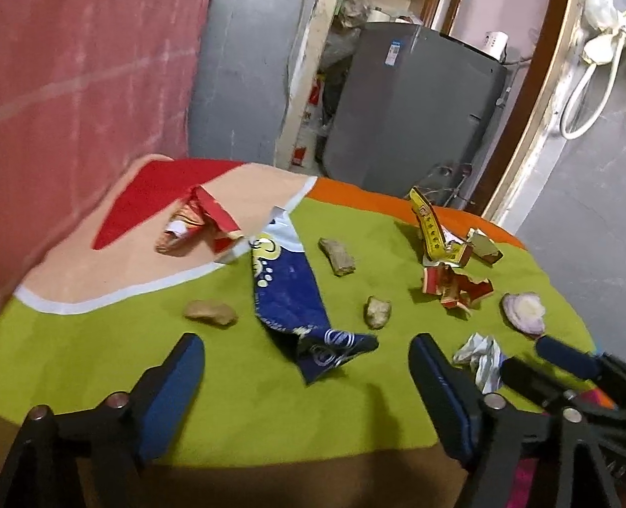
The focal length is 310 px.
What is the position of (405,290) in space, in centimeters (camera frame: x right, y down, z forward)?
(7.0, 2.8, 22.4)

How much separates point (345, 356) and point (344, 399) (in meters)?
0.025

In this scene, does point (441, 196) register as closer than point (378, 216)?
No

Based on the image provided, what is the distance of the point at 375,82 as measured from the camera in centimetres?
104.7

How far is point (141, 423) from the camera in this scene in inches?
2.36

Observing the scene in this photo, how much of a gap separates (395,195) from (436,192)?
0.564 ft

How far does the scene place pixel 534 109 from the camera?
2.231 feet

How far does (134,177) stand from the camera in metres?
0.236

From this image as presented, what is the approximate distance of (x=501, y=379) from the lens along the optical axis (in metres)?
0.151

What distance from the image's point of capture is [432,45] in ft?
2.707

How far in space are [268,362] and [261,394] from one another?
0.71 inches

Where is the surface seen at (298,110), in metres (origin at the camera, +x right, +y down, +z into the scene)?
(-0.029, -0.313, 0.618)

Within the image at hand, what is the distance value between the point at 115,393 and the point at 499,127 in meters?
1.256

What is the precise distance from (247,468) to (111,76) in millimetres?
283

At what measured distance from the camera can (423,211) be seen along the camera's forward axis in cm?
25.8

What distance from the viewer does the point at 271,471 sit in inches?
3.76

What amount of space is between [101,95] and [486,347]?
334mm

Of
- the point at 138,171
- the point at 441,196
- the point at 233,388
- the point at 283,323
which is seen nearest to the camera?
the point at 233,388

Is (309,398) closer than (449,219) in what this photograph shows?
Yes

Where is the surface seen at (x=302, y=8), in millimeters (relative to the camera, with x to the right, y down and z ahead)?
(-17, -486, 462)

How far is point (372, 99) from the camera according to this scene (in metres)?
1.072

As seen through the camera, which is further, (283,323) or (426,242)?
(426,242)

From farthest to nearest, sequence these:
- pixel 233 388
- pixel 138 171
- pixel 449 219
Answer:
pixel 449 219 > pixel 138 171 > pixel 233 388
